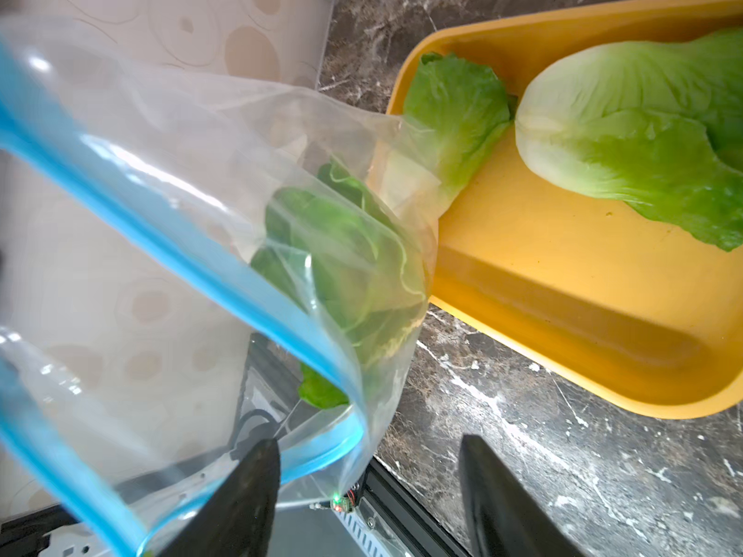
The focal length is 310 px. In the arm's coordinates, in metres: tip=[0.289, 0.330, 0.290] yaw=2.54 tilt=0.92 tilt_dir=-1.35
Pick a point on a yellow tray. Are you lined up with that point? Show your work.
Yellow tray: pixel (665, 321)
Spot straight below the gripper: (553, 369)
Gap right in the image ≈ 0.065 m
Gap up in the image ≈ 0.035 m
Image right, in the arm's axes = (cos(yaw), sin(yaw)) = (cos(2.54), sin(2.54)) = (-0.824, 0.566)
Image up, in the arm's axes = (-sin(yaw), cos(yaw)) = (-0.566, -0.824)
Move = gap right × image right + gap up × image up = 0.065 × (-0.824, 0.566) + 0.035 × (-0.566, -0.824) = (-0.073, 0.008) m
Target = tip + move = (0.289, 0.330) + (-0.073, 0.008) = (0.216, 0.338) m
Distance to move = √((-0.073)² + 0.008²) = 0.073 m
Lined up (within 0.02 m)? 0.073 ≥ 0.02, so no
